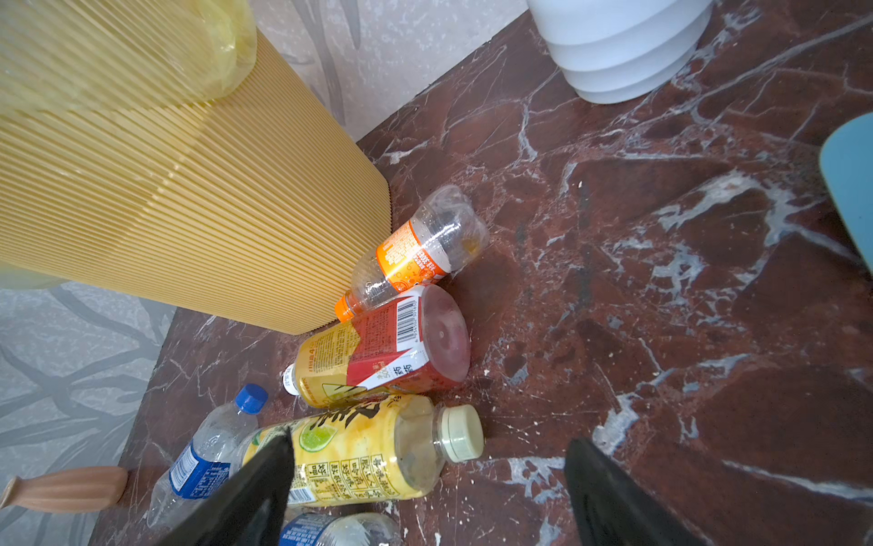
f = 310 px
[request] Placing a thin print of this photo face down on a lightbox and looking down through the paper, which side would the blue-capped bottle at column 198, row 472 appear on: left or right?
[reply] right
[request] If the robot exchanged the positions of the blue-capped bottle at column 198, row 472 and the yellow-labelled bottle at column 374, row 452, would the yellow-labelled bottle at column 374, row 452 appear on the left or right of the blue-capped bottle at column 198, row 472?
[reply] left
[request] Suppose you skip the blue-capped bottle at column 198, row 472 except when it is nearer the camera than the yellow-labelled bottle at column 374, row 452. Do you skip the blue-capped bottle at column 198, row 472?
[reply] yes
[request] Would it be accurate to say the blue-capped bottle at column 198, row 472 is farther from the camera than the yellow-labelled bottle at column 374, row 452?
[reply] yes
